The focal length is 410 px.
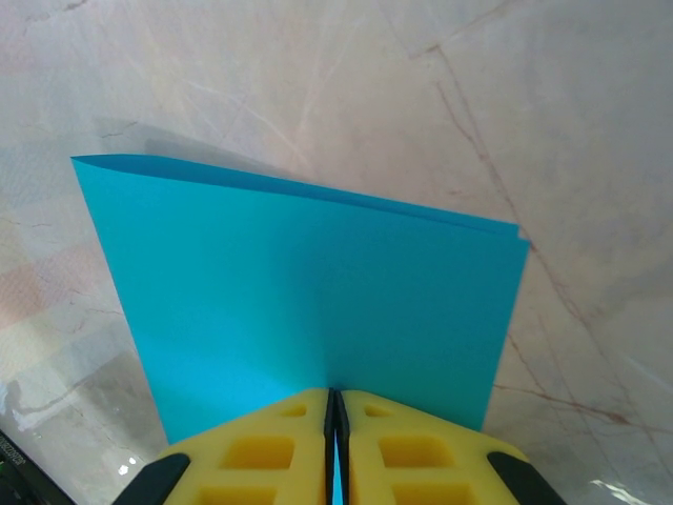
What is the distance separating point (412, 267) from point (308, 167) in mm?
25

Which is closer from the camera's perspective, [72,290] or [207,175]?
[207,175]

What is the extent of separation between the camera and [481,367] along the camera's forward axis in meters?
0.068

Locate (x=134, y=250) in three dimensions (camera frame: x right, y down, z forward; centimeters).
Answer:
(-5.1, -0.1, 10.6)

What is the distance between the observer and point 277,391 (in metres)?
0.101

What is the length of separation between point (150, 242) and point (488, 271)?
3.08 inches

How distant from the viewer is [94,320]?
15.3 centimetres

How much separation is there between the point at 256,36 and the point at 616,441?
0.084 m

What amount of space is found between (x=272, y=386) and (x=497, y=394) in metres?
0.054

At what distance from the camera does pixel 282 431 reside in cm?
7.0

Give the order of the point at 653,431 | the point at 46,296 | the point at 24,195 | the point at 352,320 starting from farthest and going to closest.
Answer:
the point at 46,296 > the point at 24,195 > the point at 352,320 > the point at 653,431

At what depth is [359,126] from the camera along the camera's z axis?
0.208ft

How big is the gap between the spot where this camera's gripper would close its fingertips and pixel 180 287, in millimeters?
48

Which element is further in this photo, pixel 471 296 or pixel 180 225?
pixel 180 225

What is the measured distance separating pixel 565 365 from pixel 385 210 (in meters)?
0.035

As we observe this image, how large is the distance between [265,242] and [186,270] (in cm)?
2.8

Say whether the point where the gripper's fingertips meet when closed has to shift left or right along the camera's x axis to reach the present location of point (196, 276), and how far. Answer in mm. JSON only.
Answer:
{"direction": "left", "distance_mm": 33}

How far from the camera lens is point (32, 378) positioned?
0.239 meters

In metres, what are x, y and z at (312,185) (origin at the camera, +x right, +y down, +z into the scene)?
(-0.003, -0.012, 0.072)

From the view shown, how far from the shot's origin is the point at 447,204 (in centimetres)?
6.1

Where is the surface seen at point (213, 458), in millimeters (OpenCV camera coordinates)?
(-18, 31, 62)

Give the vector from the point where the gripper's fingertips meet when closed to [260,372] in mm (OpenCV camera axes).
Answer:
(-19, -6, 8)

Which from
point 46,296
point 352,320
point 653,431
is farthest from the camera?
point 46,296

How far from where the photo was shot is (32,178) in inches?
5.23

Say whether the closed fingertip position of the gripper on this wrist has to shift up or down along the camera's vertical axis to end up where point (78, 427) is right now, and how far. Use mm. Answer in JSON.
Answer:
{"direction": "down", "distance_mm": 61}

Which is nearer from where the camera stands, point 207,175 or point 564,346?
point 564,346

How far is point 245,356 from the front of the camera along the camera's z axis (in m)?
0.101
